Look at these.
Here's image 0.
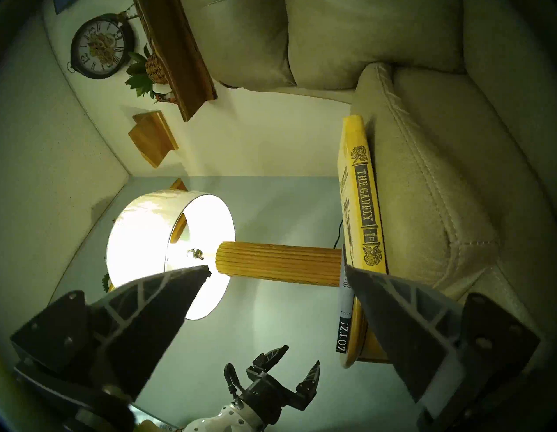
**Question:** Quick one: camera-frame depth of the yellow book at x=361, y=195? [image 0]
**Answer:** 222 millimeters

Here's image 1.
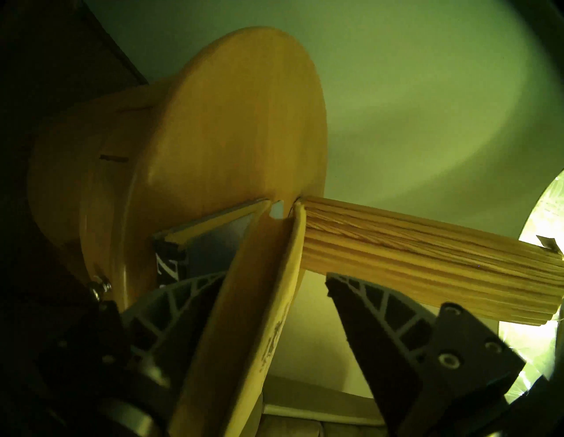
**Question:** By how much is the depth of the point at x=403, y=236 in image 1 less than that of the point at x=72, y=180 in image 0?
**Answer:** 1069 millimeters

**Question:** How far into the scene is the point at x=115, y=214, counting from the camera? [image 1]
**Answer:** 102 millimeters

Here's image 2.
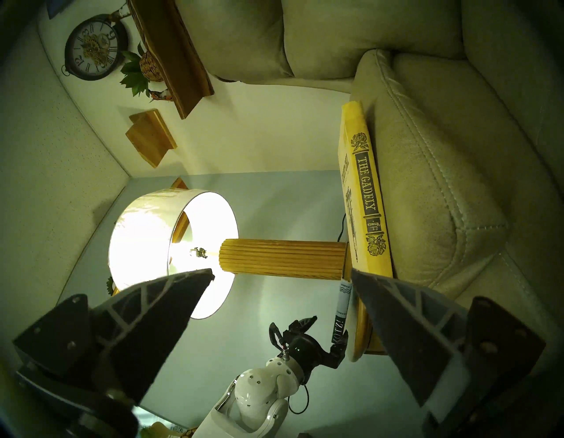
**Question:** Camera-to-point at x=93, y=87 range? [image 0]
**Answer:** 1146 millimeters

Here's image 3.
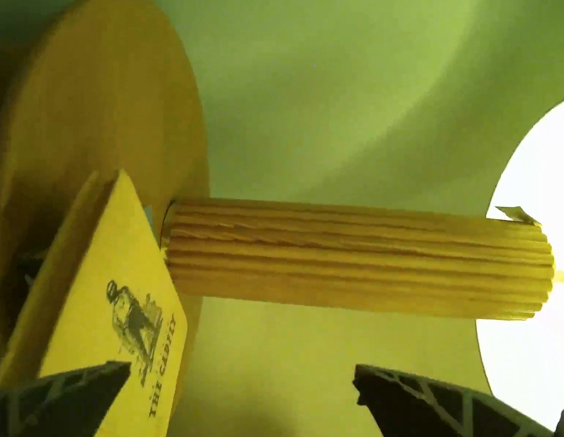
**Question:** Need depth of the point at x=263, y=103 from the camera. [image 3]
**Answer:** 705 millimeters

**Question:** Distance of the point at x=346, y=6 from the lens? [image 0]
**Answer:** 305 millimeters

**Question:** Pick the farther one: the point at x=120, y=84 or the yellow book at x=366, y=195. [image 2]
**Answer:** the point at x=120, y=84

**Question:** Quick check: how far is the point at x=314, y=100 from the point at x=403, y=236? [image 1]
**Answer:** 233 millimeters

